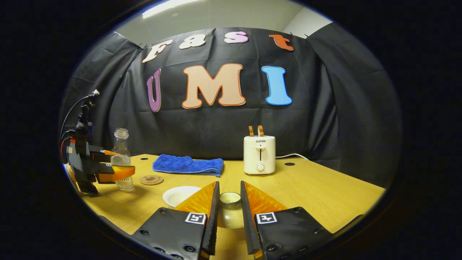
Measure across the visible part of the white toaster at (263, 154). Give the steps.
Actual size ~ 13.1 cm
Edges: (243, 154), (275, 154)
Apparent size = 275 - 243 = 32 px
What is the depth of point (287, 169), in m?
0.48
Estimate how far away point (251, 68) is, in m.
0.64
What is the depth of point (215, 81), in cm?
65.1
